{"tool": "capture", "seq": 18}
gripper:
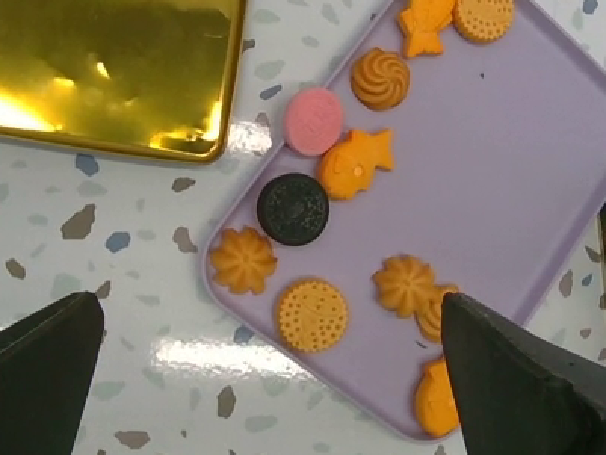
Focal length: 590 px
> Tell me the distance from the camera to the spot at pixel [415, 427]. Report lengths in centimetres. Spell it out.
forty-one centimetres
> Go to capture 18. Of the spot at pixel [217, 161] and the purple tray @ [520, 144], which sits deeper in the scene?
the purple tray @ [520, 144]
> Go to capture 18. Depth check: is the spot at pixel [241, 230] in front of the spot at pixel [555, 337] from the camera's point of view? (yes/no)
yes
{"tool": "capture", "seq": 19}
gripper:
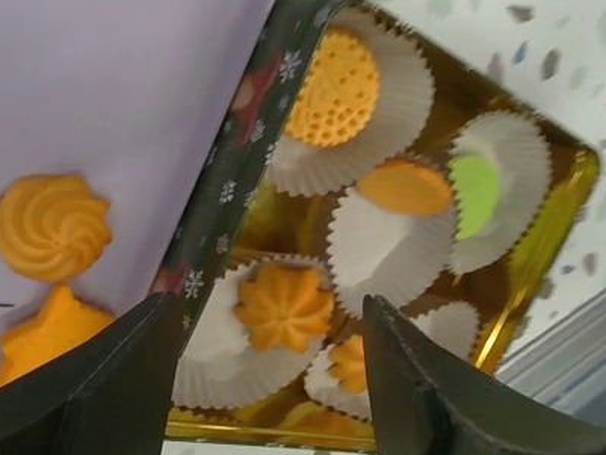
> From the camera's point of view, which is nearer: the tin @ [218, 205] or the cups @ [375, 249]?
the tin
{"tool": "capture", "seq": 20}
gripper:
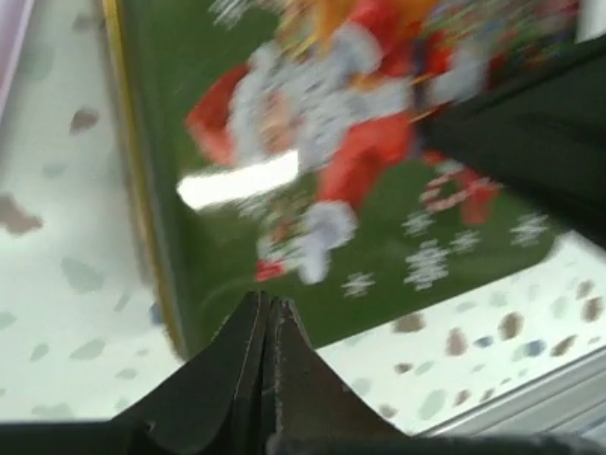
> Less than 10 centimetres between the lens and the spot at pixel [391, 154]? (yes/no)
no
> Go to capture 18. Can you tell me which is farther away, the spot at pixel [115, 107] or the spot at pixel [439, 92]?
the spot at pixel [439, 92]
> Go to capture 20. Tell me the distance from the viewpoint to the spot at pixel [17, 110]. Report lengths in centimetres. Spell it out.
twenty centimetres
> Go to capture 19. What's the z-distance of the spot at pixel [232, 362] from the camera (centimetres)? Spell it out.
twenty-six centimetres
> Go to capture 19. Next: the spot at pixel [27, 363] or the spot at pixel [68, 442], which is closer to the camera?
the spot at pixel [68, 442]
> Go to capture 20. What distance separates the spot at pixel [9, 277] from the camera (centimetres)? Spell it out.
twenty-two centimetres
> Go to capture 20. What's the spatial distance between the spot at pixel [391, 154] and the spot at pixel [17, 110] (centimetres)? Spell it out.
thirteen centimetres
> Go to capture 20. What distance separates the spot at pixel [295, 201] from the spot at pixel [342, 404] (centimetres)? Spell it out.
eleven centimetres
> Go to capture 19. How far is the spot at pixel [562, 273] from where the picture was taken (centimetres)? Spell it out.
thirty-eight centimetres
